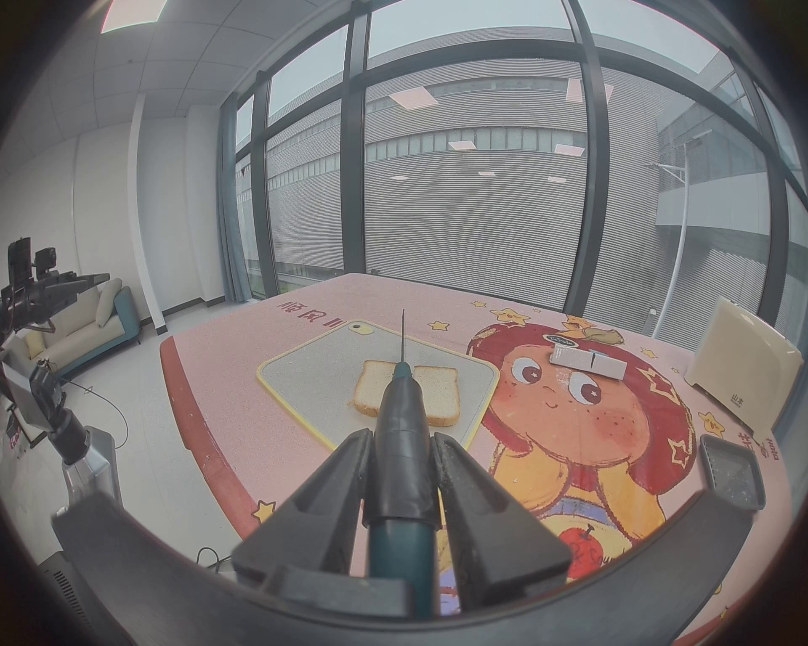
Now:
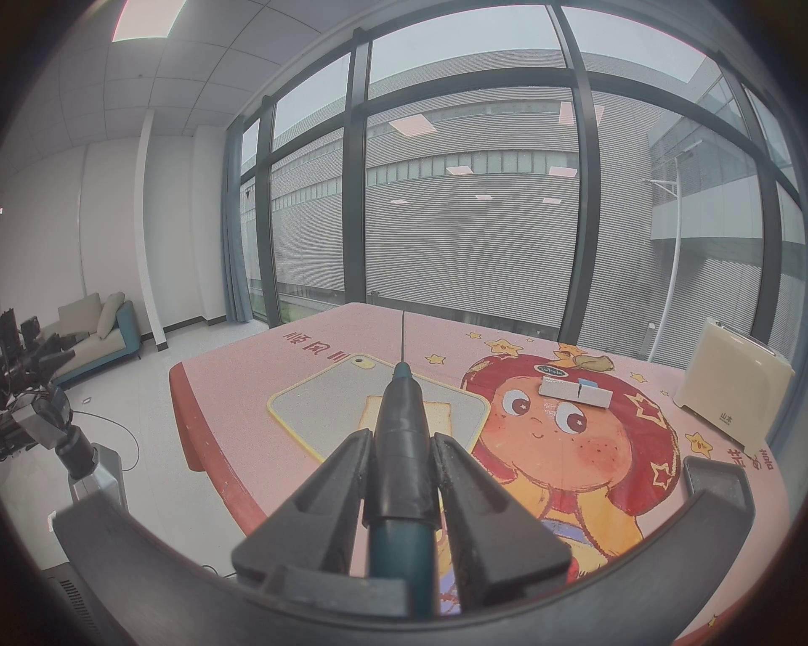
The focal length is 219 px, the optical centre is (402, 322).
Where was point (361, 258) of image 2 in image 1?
[360, 235]
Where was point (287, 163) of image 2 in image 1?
[283, 141]
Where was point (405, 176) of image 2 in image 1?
[405, 151]
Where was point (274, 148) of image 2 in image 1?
[269, 123]
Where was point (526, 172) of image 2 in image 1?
[531, 149]
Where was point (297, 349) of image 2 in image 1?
[292, 317]
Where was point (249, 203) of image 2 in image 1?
[245, 182]
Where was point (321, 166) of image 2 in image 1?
[318, 142]
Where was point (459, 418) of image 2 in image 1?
[467, 384]
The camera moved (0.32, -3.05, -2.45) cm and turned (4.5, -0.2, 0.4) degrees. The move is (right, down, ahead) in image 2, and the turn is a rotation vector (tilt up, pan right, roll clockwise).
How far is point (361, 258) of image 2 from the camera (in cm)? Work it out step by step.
Same point in image 1: (360, 235)
Lens distortion: small
Corrected for the turn = (360, 235) rotated by (-4.5, 0.2, -0.4) degrees = (361, 255)
Disparity in y = 255 − 258 = -3 px, too small to triangulate
Estimated depth ≈ 163.1 cm
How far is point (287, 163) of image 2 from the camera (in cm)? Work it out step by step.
Same point in image 1: (283, 141)
Lens distortion: too large to triangulate
Estimated depth ≈ 180.8 cm
